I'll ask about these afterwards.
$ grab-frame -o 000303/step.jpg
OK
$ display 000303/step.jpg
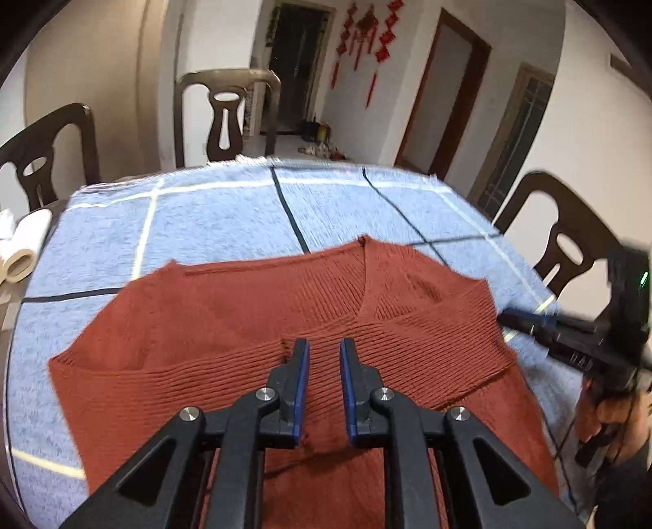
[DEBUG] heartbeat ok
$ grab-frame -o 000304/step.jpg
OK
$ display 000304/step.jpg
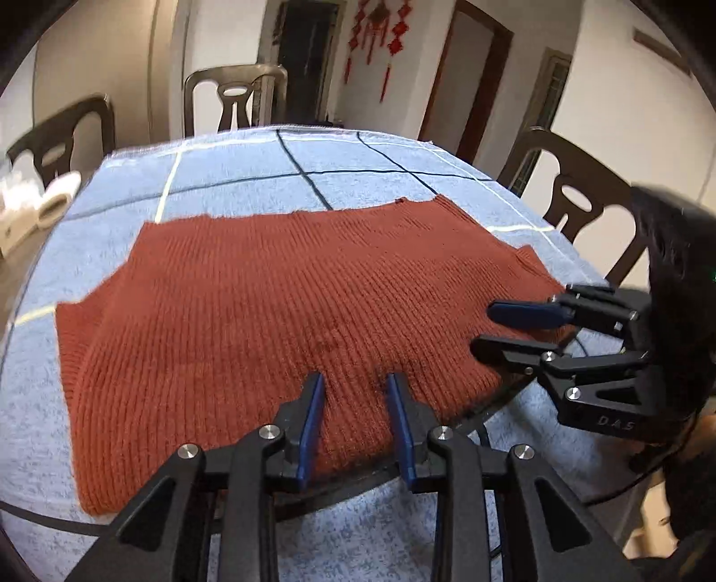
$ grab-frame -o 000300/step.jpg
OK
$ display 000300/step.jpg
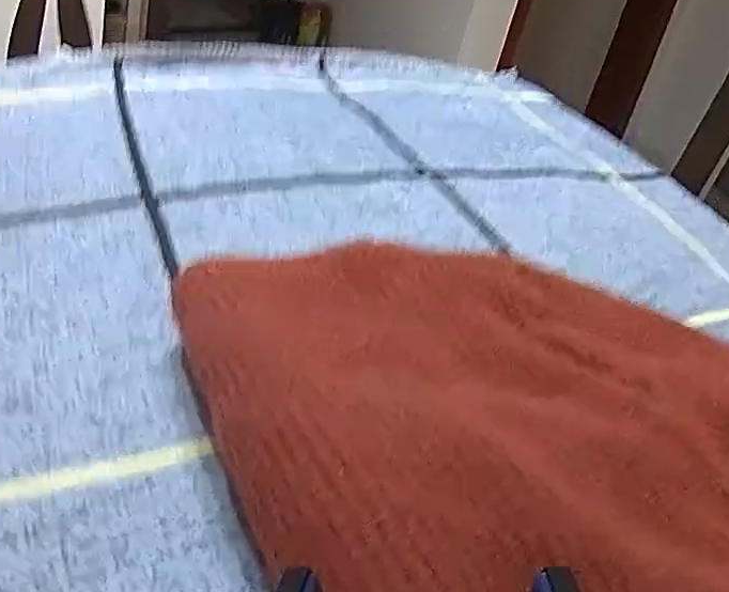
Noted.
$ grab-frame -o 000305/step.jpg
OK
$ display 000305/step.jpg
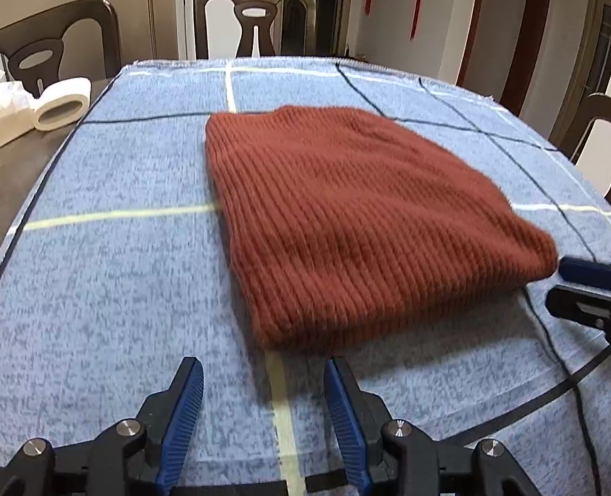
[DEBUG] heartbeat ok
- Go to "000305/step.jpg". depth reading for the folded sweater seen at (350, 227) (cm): 14
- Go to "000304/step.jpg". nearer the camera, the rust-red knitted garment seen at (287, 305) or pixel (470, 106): rust-red knitted garment seen at (287, 305)
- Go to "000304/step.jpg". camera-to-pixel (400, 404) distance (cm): 10
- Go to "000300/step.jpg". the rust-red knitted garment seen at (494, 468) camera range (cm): 16
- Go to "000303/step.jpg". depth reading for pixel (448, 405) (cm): 15
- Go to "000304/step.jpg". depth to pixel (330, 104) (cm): 284
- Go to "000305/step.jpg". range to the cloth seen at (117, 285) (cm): 14
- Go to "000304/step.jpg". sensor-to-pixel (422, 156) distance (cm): 46
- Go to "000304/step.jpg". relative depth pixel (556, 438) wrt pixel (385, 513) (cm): 3
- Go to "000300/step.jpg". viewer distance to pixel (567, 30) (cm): 281
